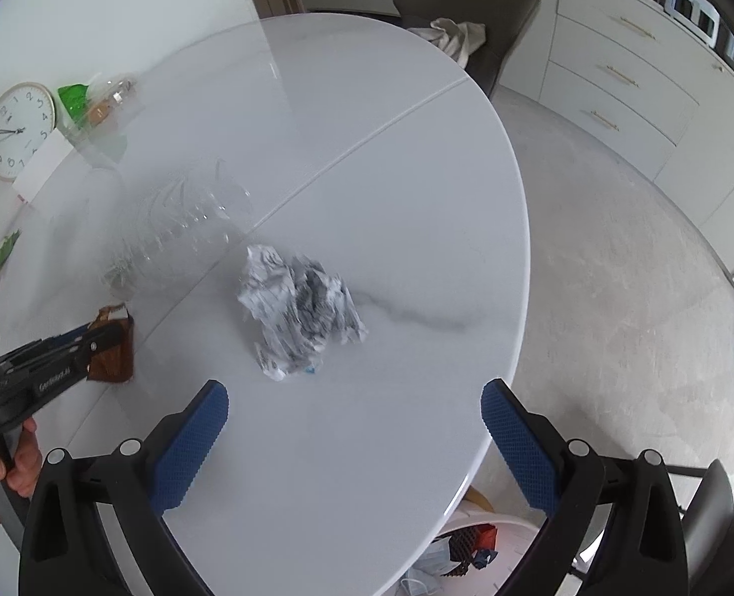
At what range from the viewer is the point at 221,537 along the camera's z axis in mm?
135

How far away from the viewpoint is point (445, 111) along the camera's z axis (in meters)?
0.250

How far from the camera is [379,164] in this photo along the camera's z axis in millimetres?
228

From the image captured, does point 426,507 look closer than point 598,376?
Yes

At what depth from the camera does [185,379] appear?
0.178 m

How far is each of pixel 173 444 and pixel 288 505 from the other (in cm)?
10.8

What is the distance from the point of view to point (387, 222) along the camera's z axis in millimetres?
205

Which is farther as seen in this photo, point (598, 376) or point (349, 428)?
point (598, 376)

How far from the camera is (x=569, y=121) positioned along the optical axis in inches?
49.66

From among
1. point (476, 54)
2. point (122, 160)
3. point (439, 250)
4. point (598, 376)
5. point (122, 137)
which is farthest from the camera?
point (598, 376)

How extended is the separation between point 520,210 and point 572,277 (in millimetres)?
980

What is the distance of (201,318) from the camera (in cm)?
19.4

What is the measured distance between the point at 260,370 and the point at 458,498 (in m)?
0.138

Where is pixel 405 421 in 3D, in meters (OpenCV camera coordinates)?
(0.021, 0.066, 0.157)

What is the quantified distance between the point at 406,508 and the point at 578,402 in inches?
37.49

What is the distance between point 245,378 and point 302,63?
401mm

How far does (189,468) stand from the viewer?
0.073 metres

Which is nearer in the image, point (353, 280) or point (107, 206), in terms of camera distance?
point (353, 280)

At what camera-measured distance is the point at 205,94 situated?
1.103 ft

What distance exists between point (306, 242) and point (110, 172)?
373 millimetres

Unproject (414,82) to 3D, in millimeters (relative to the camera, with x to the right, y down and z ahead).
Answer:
(55, -236, 276)

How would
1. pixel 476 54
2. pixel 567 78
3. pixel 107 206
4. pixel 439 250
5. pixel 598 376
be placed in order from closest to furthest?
pixel 439 250 → pixel 107 206 → pixel 476 54 → pixel 598 376 → pixel 567 78

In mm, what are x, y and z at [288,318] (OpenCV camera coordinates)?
(-37, 10, 142)
